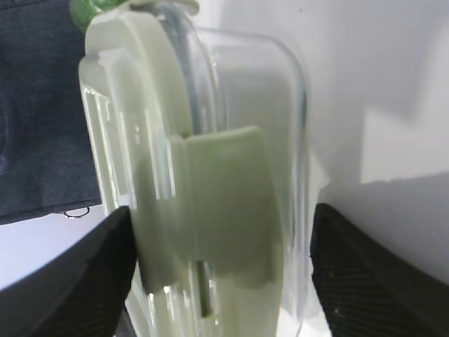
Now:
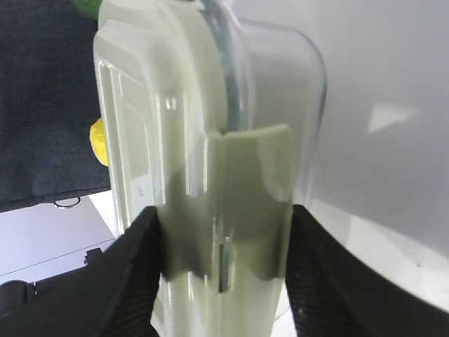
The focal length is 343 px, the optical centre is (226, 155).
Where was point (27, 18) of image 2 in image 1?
[36, 39]
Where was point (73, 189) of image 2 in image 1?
[81, 200]
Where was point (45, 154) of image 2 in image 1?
[54, 167]
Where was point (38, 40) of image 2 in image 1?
[47, 59]
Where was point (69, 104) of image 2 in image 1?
[76, 119]
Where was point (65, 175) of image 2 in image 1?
[73, 186]
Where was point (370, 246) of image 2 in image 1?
hidden
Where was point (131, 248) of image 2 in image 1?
on the gripper
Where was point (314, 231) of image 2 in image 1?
on the gripper
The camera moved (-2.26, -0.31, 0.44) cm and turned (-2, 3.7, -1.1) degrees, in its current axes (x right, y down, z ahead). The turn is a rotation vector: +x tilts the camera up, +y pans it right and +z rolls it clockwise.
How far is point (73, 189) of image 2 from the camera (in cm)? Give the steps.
Match in image 1: (81, 200)
Lens distortion: small
Without the rotation = (81, 200) rotated by (2, -3.7, 1.1) degrees = (54, 186)
Disparity in x = 54 − 73 = -19 px
Pixels from centre = 54 − 226 = -172 px
Depth = (focal length × move right − pixels from centre × move ahead) / disparity = (343 × (-2.26) − (-172) × 0.44) / (-19) = (-775.18 − (-75.68)) / (-19) = -699.5 / (-19) = 36.8 cm
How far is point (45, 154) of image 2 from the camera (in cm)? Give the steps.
Match in image 1: (54, 167)
Lens distortion: small
Without the rotation = (54, 167) rotated by (2, -3.7, 1.1) degrees = (25, 152)
Disparity in x = 25 − 45 = -20 px
Pixels from centre = 25 − 226 = -201 px
Depth = (focal length × move right − pixels from centre × move ahead) / disparity = (343 × (-2.26) − (-201) × 0.44) / (-20) = (-775.18 − (-88.44)) / (-20) = -686.74 / (-20) = 34.3 cm
